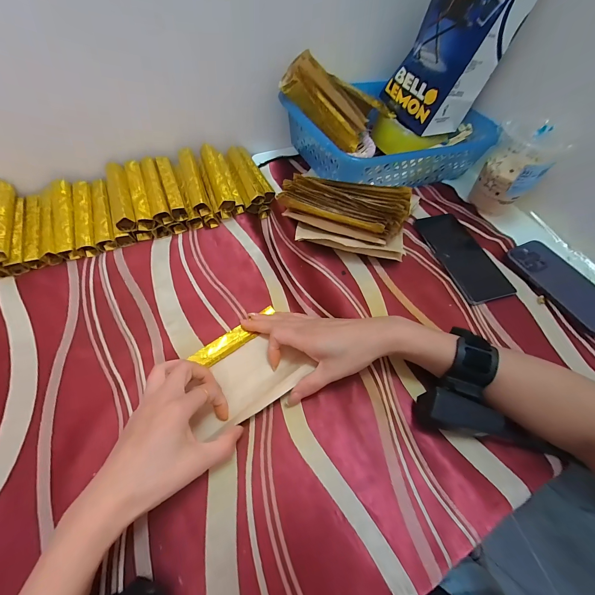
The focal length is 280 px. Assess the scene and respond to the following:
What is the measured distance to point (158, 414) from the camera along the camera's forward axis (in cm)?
22.7

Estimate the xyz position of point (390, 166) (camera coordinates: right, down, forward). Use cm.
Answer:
(13.1, -18.4, 38.7)

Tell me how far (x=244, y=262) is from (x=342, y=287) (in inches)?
5.57

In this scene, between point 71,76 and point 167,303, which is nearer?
point 167,303

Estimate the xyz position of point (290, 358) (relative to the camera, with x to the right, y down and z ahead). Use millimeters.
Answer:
(-8, 69, 311)

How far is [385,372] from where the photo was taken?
0.306 metres

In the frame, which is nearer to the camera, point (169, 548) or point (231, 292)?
point (169, 548)

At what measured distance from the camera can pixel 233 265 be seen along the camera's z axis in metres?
0.385

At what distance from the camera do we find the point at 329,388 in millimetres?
301

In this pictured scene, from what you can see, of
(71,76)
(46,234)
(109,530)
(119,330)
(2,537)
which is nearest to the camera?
(109,530)

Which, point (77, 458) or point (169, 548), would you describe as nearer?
point (169, 548)

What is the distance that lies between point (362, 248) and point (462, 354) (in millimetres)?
176

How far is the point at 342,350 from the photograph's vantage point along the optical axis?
0.890 ft

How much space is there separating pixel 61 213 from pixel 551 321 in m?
0.669

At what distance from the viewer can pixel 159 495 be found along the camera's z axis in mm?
203

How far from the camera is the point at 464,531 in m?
0.235

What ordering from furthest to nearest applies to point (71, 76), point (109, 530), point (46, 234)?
point (71, 76), point (46, 234), point (109, 530)

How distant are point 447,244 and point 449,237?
0.63 inches

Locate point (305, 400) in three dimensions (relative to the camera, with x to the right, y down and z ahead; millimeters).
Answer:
(8, 111, 296)

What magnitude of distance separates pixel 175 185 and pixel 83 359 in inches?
10.32

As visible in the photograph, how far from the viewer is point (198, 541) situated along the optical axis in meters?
0.229

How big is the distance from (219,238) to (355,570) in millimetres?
399

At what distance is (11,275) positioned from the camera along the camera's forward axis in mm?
364
